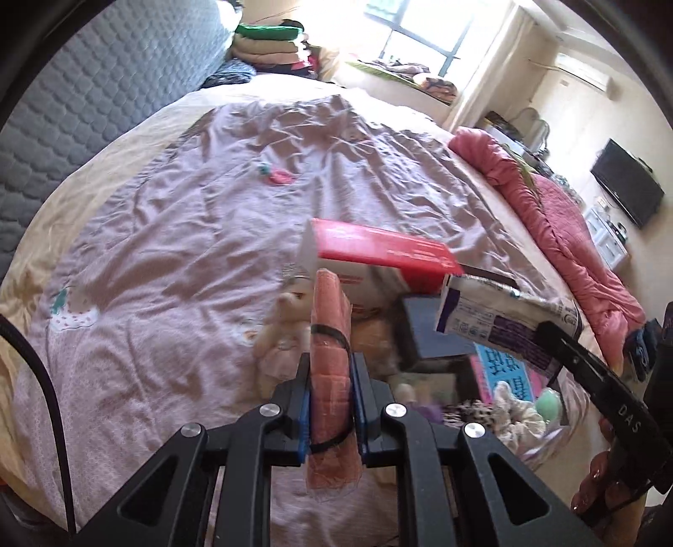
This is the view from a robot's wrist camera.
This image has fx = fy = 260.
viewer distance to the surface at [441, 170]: 649 millimeters
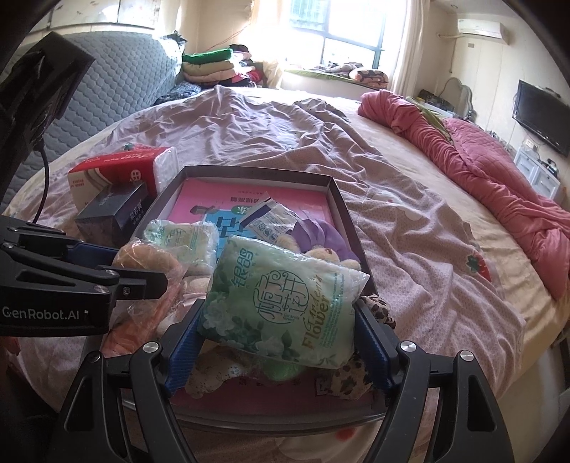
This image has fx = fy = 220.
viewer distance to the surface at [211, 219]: 254 millimeters
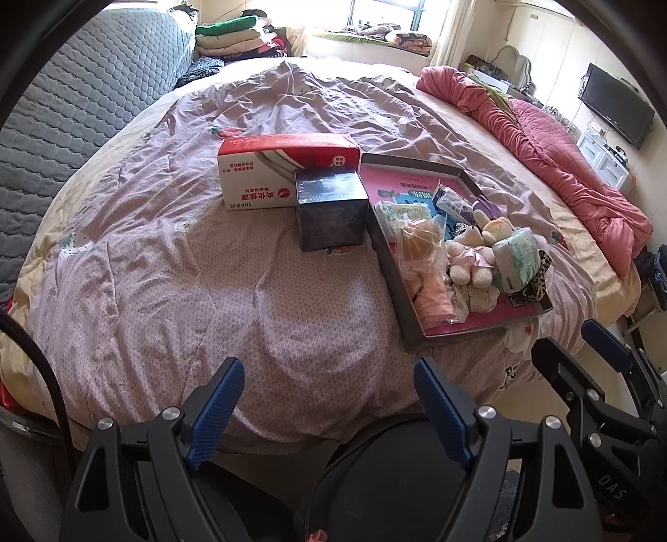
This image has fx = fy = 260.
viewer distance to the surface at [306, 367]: 214 millimeters
